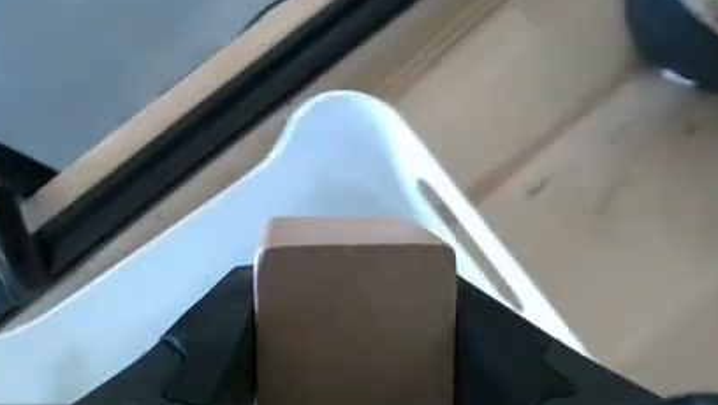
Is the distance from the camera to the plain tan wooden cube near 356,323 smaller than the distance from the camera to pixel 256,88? yep
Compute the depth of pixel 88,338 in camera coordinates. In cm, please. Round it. 24
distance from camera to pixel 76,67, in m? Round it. 1.29
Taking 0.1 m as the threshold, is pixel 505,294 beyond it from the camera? yep
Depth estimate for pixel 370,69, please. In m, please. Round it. 0.28
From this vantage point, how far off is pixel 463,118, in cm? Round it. 28
